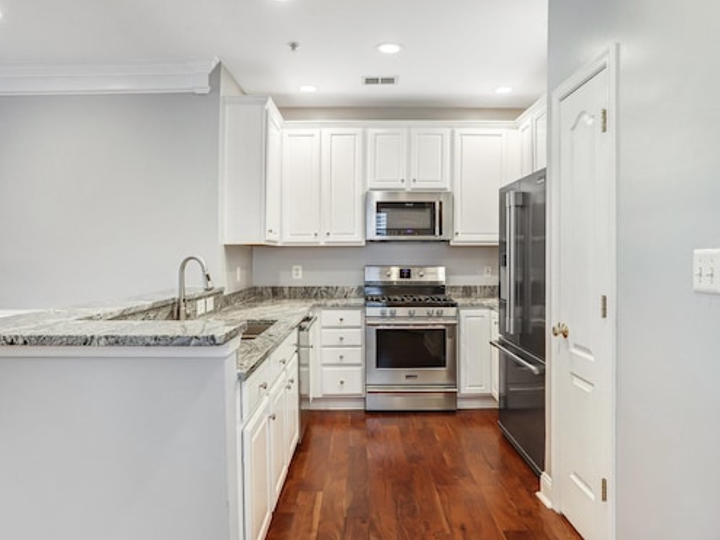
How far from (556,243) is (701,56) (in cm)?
110

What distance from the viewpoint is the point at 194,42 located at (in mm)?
2938

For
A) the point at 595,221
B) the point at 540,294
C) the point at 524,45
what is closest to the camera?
the point at 595,221

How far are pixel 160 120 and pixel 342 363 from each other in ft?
7.56

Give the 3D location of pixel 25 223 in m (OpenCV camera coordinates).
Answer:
(-2.43, -0.34, 3.35)

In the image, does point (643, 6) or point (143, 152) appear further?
point (143, 152)

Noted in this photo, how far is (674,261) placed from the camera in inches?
56.3

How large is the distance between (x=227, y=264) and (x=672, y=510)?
9.89 feet

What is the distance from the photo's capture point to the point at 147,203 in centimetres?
335

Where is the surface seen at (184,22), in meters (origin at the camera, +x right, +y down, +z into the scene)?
(-1.03, -1.45, 2.67)

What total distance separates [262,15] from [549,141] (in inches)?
68.3

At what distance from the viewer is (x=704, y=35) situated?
126 centimetres

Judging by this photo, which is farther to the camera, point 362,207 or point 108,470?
point 362,207

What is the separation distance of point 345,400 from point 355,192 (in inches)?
69.7

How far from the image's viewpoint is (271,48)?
3.03 metres

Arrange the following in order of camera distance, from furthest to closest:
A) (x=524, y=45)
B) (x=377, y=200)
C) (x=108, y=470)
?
(x=377, y=200) > (x=524, y=45) > (x=108, y=470)

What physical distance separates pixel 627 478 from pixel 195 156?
3126 mm

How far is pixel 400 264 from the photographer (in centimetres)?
434

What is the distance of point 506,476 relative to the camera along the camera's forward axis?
8.80 feet

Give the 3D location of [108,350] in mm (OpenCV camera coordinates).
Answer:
(-759, 240, 1406)

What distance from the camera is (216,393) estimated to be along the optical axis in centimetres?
143

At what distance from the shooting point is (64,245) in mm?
3368

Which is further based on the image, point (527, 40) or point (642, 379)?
point (527, 40)
